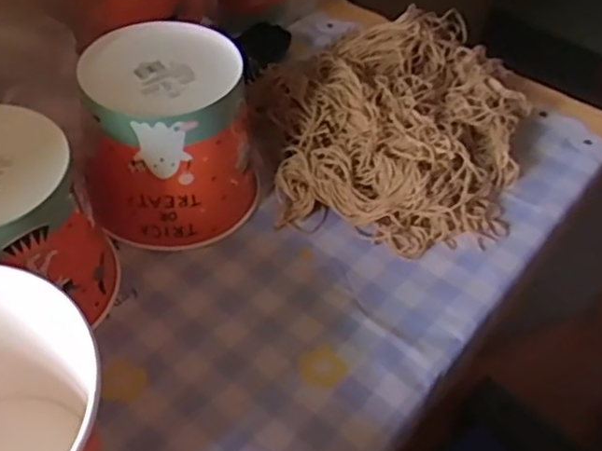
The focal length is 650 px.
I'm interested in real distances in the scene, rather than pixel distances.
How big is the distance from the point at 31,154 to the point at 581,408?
2.789ft

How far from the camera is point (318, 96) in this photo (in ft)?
2.02

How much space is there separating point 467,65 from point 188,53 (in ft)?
1.05

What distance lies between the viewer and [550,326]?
98.5 cm

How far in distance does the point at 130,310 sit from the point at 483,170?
357 mm

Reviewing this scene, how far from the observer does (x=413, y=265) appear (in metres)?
0.57

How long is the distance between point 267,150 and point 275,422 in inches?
11.47

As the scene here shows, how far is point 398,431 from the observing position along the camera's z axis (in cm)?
46.8

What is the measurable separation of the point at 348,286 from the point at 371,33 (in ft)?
0.99

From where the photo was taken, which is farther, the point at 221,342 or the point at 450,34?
the point at 450,34

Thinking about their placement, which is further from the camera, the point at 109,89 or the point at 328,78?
the point at 328,78

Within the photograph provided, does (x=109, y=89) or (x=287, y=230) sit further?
(x=287, y=230)

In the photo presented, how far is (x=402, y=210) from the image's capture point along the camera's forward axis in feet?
1.91

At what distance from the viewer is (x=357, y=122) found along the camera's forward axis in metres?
0.62

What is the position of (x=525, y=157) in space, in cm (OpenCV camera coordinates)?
(22.4, -6.8, 67.4)

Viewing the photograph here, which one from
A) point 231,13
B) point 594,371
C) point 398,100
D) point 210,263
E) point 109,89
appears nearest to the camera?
point 109,89

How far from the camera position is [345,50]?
698 mm

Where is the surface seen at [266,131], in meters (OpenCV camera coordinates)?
(-0.035, -0.095, 0.654)

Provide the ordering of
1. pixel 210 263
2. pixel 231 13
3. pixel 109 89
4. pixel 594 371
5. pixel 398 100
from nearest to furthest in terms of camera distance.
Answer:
pixel 109 89 → pixel 210 263 → pixel 398 100 → pixel 231 13 → pixel 594 371

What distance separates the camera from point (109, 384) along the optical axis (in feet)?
1.53

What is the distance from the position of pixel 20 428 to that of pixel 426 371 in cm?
30.0

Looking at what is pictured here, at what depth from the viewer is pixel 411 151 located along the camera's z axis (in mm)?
594

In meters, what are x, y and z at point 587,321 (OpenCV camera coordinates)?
(0.406, 0.136, 0.963)
